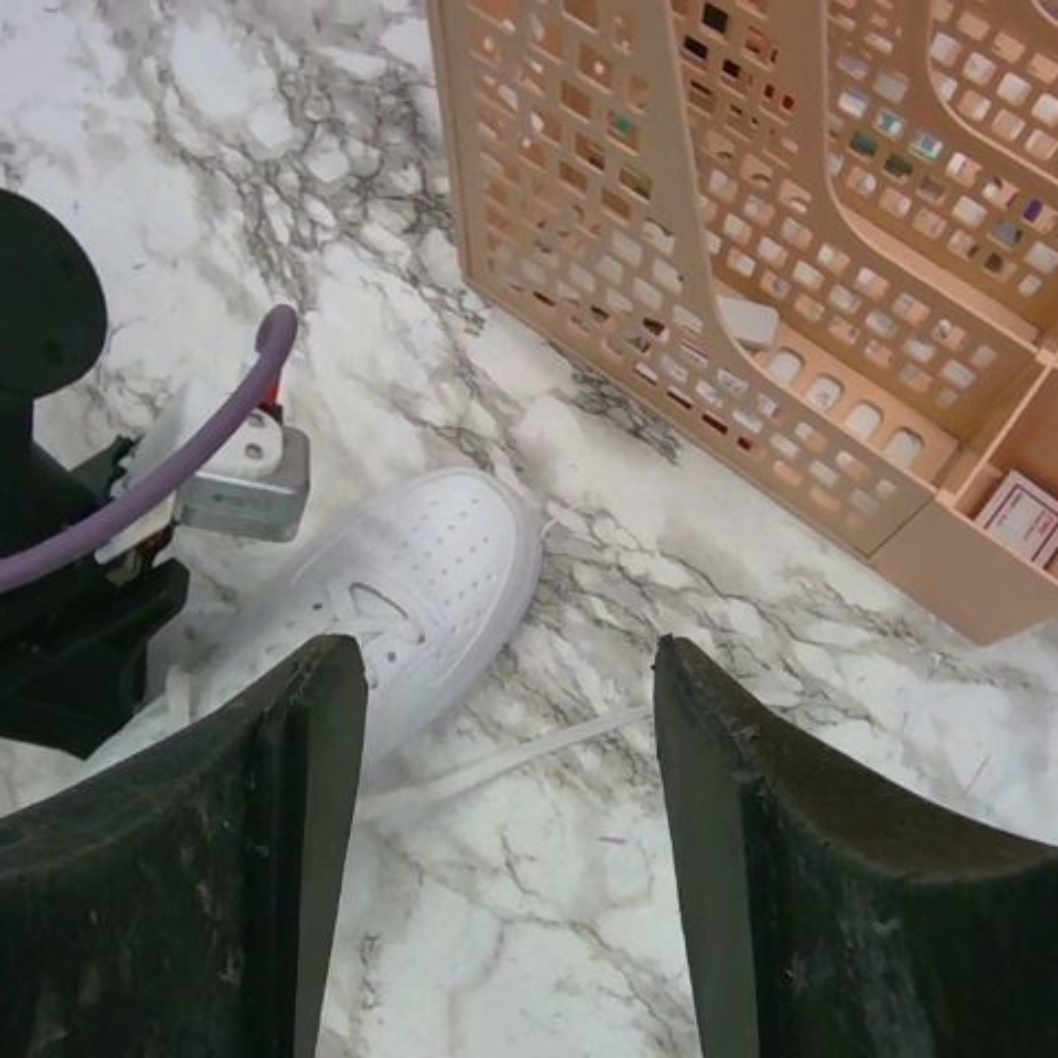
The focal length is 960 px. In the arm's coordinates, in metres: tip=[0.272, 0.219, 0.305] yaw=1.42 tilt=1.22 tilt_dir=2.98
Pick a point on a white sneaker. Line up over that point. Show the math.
White sneaker: at (413, 583)
Going straight down, the gripper lands at: (523, 806)
Offset right in the image ≈ -0.044 m
Offset up in the image ≈ 0.083 m
Image right, in the arm's axes = (cos(yaw), sin(yaw)) = (cos(1.42), sin(1.42)) = (0.150, 0.989)
Image up, in the arm's axes = (-sin(yaw), cos(yaw)) = (-0.989, 0.150)
Move = offset right * image right + offset up * image up = -0.044 * (0.150, 0.989) + 0.083 * (-0.989, 0.150) = (-0.089, -0.031) m
Target = tip + move = (0.272, 0.219) + (-0.089, -0.031) = (0.183, 0.188) m
Length of the move = sqrt((-0.089)^2 + (-0.031)^2) = 0.094 m
Lined up before moving (within 0.02 m)? 0.094 >= 0.02, so no
